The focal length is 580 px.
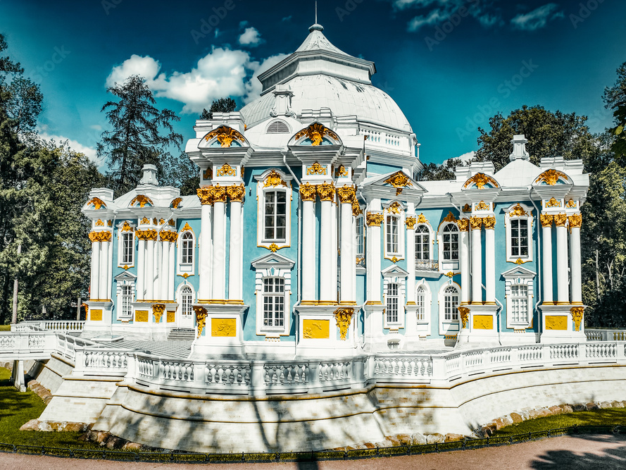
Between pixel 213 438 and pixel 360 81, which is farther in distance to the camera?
pixel 360 81

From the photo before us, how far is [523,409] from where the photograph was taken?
1600cm

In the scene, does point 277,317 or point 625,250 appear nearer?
point 277,317

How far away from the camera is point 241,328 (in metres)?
16.4

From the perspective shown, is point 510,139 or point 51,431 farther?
point 510,139

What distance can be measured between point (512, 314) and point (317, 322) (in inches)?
432

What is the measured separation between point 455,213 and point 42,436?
1797 centimetres

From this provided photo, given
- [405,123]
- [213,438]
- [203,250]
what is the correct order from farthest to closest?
[405,123] → [203,250] → [213,438]

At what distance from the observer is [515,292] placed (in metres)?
23.5

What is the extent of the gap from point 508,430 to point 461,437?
206cm

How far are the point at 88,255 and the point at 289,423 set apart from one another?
102 ft

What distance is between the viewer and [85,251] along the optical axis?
39002mm

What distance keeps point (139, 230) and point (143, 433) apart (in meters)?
16.0

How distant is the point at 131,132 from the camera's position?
1568 inches

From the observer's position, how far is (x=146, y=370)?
12964mm

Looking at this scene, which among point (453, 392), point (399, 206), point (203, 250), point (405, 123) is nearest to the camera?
point (453, 392)

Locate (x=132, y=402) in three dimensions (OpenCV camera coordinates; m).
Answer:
(-3.91, 3.62, 12.52)

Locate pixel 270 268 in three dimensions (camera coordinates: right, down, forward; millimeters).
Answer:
(-1225, 978, 16779)

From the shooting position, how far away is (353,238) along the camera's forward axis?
56.7 feet

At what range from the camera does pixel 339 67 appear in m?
28.9

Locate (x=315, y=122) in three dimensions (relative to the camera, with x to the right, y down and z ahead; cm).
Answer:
(8, -313, 1624)

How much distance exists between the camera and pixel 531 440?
493 inches

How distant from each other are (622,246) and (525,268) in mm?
10543
